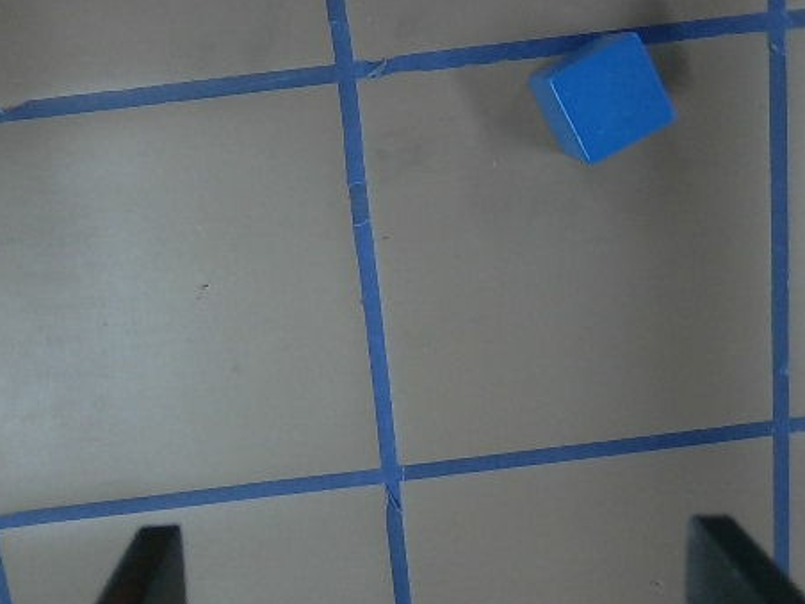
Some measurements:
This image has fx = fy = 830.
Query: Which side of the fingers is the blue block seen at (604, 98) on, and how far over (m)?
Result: Right: 0.102 m.
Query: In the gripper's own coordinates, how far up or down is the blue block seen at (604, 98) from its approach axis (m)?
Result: Up: 0.102 m.
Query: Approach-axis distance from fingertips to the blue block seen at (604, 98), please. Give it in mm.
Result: 259 mm.
